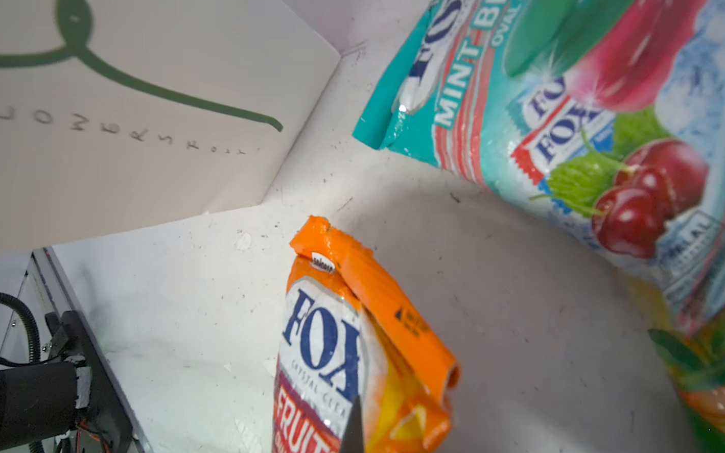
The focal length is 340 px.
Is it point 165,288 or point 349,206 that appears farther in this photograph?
point 165,288

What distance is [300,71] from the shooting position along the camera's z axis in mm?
185

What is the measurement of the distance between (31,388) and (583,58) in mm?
442

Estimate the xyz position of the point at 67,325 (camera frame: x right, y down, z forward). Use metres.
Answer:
(-0.314, 0.098, 0.380)

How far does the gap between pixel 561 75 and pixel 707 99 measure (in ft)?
0.12

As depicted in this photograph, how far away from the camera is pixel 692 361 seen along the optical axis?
0.309 ft

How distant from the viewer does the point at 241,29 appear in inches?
5.34

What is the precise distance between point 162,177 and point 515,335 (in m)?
0.16

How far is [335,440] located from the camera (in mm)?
86

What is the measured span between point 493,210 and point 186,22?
136 millimetres

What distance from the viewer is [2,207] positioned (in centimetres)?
10.9

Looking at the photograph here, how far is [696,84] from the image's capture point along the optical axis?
0.08 m

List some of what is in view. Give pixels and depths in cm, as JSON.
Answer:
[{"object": "teal packet", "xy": [579, 77], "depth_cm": 9.9}]

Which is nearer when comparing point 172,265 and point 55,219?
point 55,219

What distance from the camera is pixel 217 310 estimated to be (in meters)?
0.26

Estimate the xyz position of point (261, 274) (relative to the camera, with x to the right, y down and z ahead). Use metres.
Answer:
(-0.067, 0.030, 0.235)

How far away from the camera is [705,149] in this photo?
0.08m
